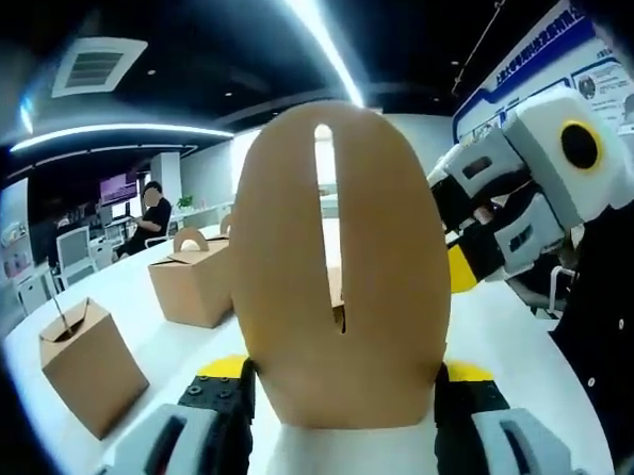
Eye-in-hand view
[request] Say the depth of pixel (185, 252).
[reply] 26.5 cm
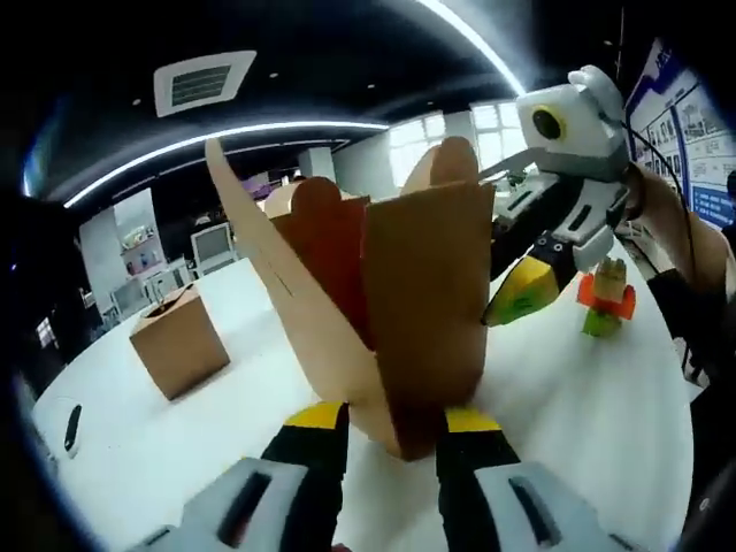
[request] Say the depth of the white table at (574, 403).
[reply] 11.3 cm
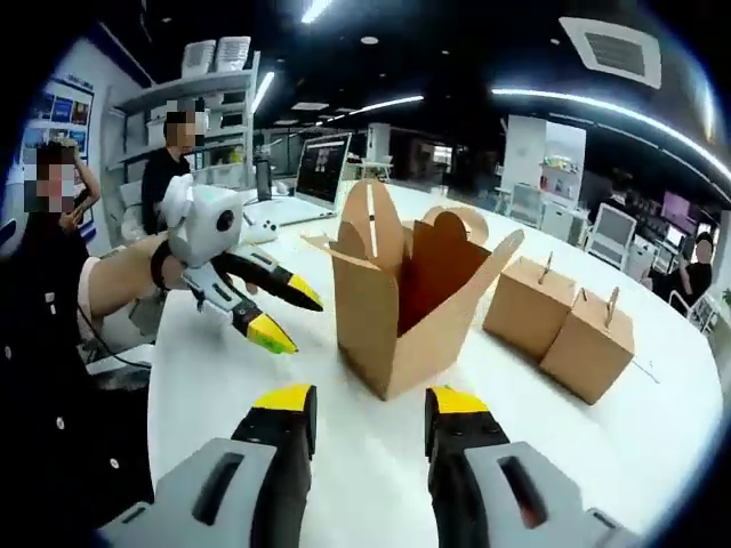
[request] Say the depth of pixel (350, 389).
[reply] 20.7 cm
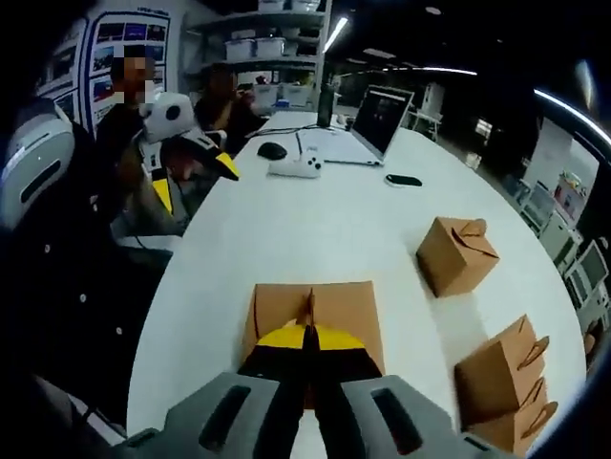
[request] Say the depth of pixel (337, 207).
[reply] 39.4 cm
